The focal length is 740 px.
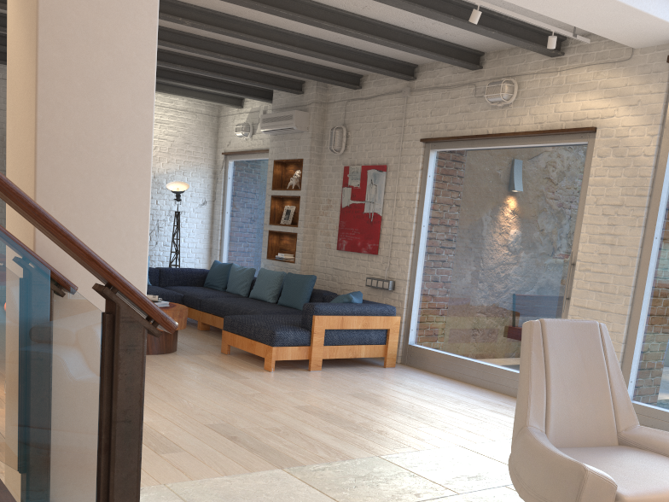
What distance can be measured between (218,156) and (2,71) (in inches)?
122

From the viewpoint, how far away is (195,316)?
909 cm

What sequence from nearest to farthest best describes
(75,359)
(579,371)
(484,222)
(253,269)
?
1. (75,359)
2. (579,371)
3. (484,222)
4. (253,269)

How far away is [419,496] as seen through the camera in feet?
12.4

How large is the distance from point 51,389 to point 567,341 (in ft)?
8.54

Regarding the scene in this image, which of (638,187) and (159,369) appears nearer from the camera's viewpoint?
(638,187)

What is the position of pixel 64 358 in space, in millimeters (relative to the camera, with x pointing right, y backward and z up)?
(-704, -1904, -276)

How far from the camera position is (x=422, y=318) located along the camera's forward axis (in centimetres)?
777

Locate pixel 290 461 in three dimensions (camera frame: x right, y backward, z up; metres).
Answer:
(-0.25, -4.17, -1.21)

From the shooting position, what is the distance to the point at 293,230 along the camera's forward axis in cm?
936

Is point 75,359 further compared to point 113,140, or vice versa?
point 113,140

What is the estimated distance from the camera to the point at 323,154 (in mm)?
9219

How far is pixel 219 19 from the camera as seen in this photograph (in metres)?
6.70

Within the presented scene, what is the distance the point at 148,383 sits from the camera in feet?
19.2

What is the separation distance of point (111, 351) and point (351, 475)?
2.37 m

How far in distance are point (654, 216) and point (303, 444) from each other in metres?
3.20

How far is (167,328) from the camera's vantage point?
202 centimetres

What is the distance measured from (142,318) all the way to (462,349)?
18.5 feet

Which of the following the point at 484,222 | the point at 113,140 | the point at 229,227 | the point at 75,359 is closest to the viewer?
the point at 75,359

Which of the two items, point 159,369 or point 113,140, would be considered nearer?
point 113,140

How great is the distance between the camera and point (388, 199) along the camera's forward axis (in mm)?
8196

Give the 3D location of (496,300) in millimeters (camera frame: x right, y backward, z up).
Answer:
(1506, -6997, -461)

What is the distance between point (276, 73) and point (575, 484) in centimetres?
706
